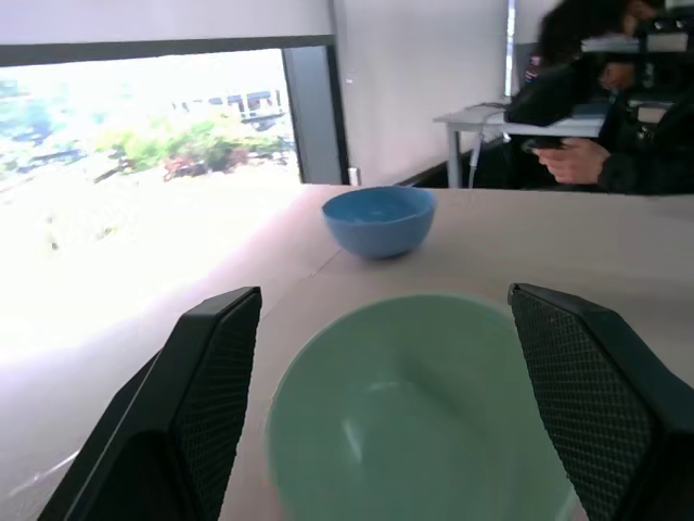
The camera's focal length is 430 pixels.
Quick one: the spot at (603, 175) or the spot at (220, 321), which is farther out from the camera?
I think the spot at (603, 175).
Does the spot at (413, 340) lie farther from the camera than the spot at (190, 484)? Write 1 for yes and 0 for no.
1
Checking: how far is the spot at (420, 415) from my camera right now? Roughly is fine.
Close to 9 inches.
